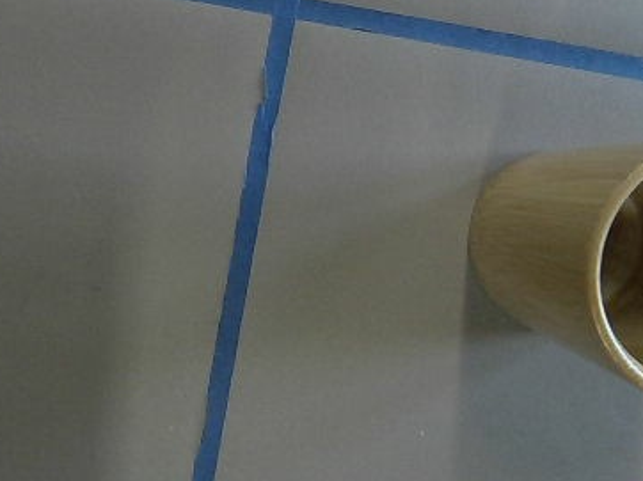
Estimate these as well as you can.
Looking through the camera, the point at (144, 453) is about 37.3 centimetres away.
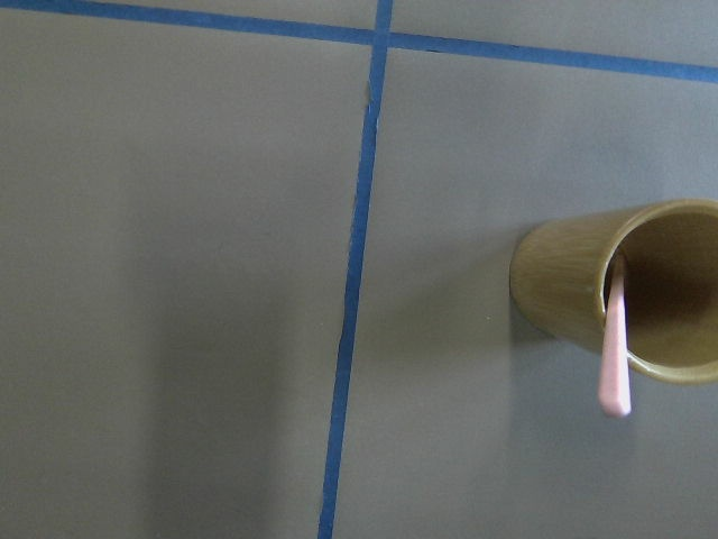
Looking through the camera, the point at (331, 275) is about 35.5 centimetres away.
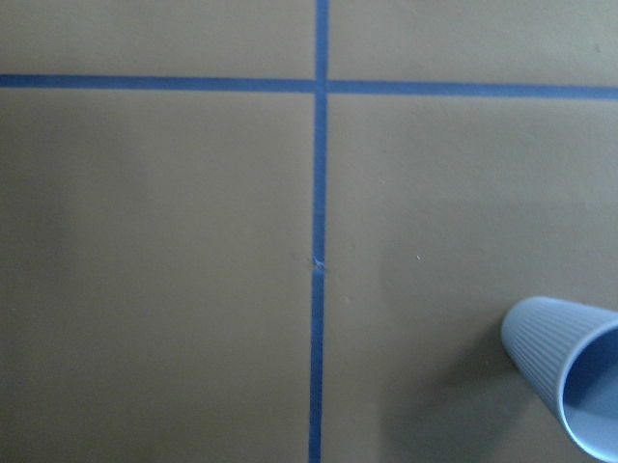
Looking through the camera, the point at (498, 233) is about 34.6 centimetres away.
